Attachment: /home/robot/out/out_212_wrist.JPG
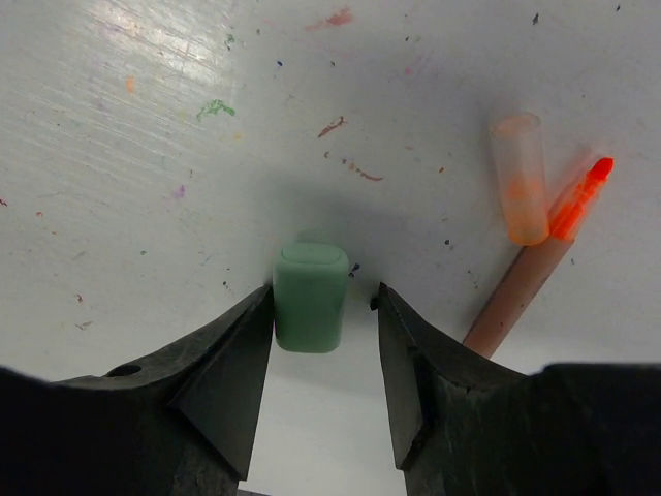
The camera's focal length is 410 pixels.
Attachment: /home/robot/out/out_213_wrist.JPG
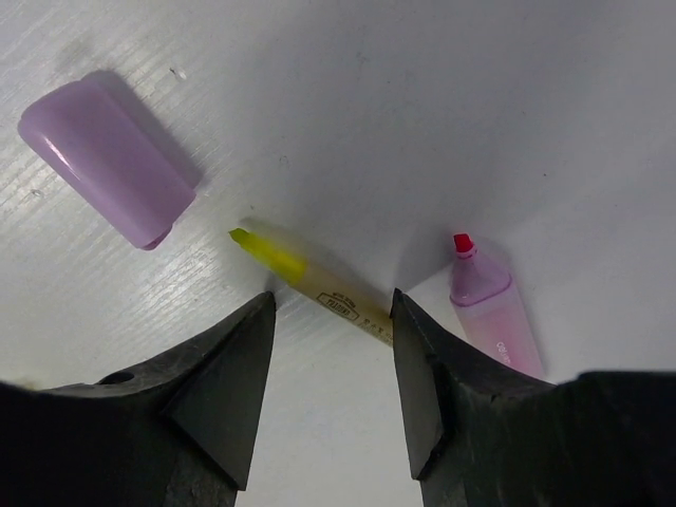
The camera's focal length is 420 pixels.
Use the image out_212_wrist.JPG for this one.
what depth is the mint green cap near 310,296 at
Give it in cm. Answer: about 12.9 cm
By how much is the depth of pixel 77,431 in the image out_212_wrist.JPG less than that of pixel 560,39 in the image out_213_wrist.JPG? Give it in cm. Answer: 7.0 cm
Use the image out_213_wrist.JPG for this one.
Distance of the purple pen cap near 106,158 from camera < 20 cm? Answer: yes
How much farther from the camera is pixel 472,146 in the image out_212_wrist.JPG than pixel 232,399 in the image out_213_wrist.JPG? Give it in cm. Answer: 2.0 cm
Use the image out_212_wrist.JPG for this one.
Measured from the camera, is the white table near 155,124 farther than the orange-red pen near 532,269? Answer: no
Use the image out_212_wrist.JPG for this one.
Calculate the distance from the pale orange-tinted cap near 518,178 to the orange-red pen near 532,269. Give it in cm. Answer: about 3.6 cm
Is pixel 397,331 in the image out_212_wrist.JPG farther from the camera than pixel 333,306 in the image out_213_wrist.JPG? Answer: no
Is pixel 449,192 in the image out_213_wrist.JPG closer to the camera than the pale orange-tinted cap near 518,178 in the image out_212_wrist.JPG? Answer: no
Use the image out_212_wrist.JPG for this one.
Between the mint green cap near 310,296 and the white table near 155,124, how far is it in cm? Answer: about 6.7 cm
